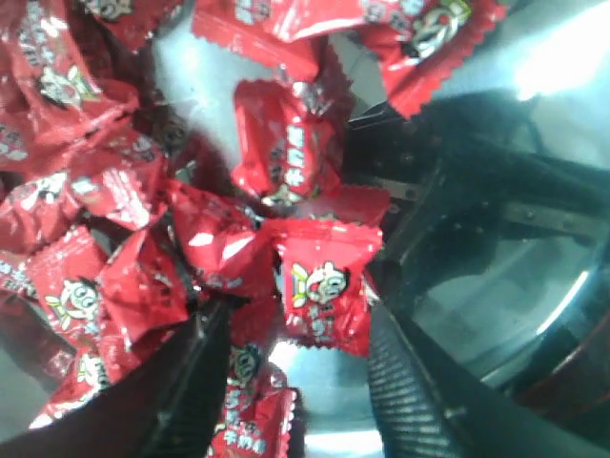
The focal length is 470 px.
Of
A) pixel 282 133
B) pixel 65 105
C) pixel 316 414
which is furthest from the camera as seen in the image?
pixel 316 414

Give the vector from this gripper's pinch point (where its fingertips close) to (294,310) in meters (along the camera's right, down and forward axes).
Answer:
(-0.002, -0.008, -0.009)

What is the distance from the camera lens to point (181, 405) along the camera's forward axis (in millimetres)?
76

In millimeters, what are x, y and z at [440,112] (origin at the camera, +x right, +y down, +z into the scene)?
(32, -23, 110)

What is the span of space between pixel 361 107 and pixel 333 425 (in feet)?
0.337

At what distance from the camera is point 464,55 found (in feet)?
0.308

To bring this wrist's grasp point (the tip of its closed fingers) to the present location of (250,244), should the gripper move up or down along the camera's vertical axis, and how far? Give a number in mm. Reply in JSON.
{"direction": "up", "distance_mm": 24}

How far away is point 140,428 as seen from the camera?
64mm

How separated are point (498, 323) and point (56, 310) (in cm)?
12.2

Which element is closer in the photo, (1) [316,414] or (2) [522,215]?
(2) [522,215]

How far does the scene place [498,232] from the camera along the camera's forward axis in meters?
0.117

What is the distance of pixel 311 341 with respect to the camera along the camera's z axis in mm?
115

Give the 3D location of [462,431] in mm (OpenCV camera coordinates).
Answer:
(22, 31, 65)

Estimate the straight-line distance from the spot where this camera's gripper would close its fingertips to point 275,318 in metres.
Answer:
0.009

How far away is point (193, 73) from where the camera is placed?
0.398 ft

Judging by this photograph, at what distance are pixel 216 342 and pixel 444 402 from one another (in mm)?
49

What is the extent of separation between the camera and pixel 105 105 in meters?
0.119

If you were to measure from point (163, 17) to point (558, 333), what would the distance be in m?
0.125

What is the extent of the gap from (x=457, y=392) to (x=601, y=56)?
74 mm

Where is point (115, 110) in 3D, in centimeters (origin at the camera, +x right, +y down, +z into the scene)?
(-4.7, -2.5, 11.9)

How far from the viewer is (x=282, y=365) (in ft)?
0.495

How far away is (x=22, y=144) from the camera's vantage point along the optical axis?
0.417 feet

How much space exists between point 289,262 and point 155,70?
62 mm

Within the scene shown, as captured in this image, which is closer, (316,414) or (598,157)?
(598,157)

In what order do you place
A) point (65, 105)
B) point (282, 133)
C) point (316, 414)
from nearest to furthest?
point (282, 133) → point (65, 105) → point (316, 414)

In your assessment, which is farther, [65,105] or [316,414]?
[316,414]

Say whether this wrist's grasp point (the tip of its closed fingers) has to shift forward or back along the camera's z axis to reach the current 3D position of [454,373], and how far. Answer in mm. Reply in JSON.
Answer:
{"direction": "back", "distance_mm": 36}
